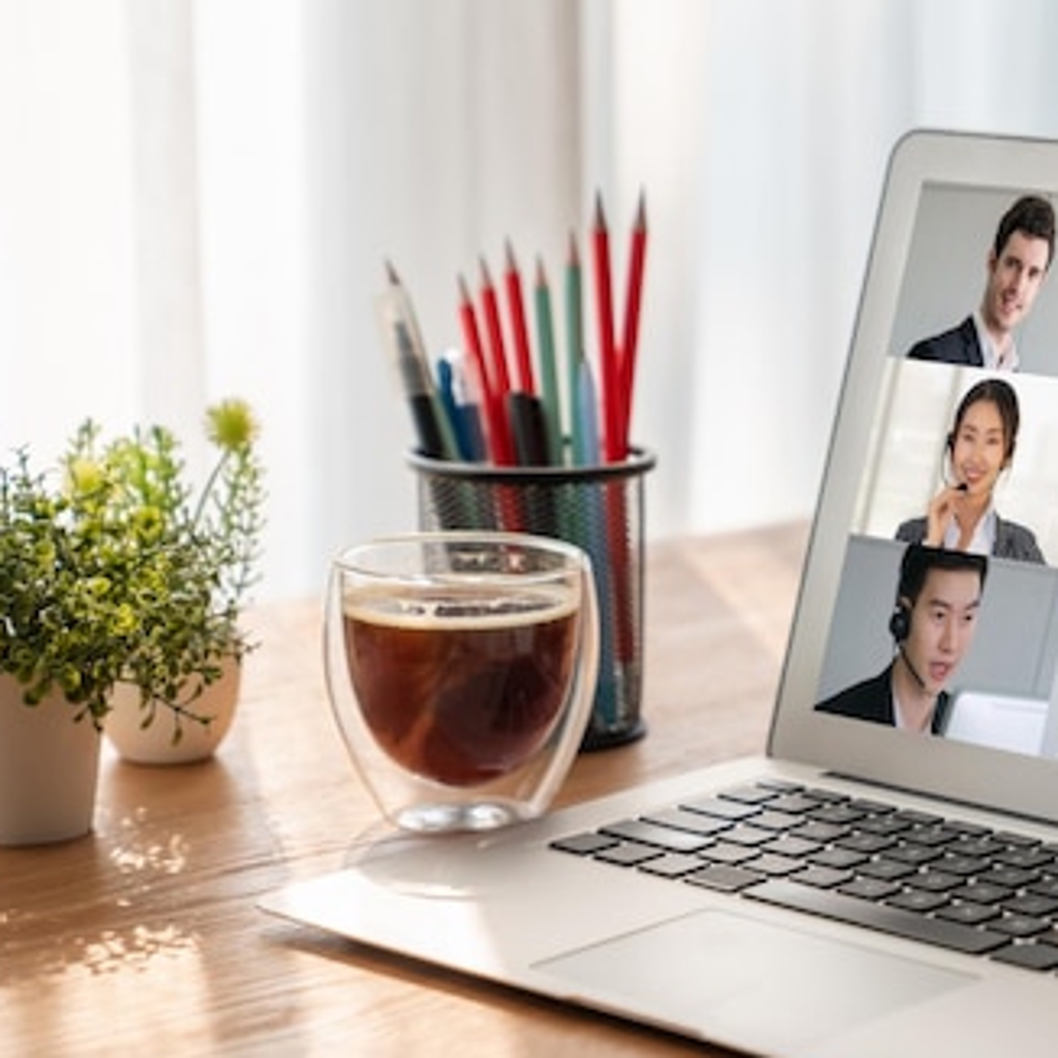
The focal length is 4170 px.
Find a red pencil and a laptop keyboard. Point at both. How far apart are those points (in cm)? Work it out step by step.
Red pencil: pixel (631, 329), depth ~ 137.3 cm
Laptop keyboard: pixel (1020, 900), depth ~ 118.2 cm
Offset across the image ~ 21.5 cm
Depth offset = 137.3 - 118.2 = 19.1 cm
Total distance = sqrt(offset across the image**2 + depth offset**2) = sqrt(21.5**2 + 19.1**2) = 28.8 cm
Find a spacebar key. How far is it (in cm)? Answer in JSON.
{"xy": [877, 916], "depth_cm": 116.6}
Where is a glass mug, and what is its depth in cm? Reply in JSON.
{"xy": [462, 673], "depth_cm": 125.5}
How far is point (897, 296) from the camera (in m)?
1.330
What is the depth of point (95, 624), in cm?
124.9
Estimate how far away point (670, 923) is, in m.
1.168
